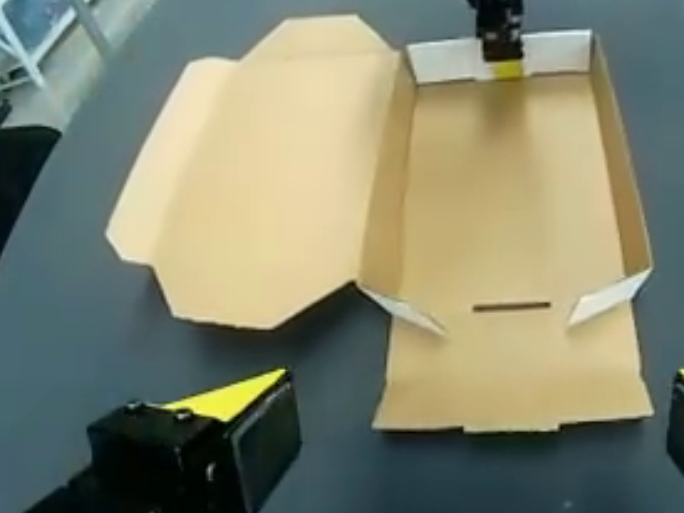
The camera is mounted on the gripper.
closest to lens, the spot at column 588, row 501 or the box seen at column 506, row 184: The spot at column 588, row 501
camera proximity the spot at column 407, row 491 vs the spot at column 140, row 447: The spot at column 140, row 447
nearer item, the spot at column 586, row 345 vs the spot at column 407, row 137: The spot at column 586, row 345
